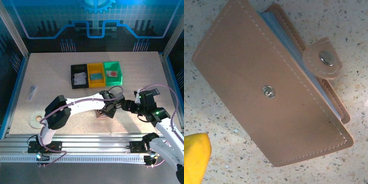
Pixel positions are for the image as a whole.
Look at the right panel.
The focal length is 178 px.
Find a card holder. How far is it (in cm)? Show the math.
Position in the image: (273, 84)
Opposite edges: (224, 6), (338, 150)
Size in pixels = √((338 − 224)² + (150 − 6)²) = 184 px
Real size ≈ 10.4 cm
Distance = focal length × real size ÷ size in pixels = 178 × 10.4 ÷ 184 = 10.1 cm
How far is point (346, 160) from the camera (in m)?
0.148
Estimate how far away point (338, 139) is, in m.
0.101
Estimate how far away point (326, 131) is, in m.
0.102
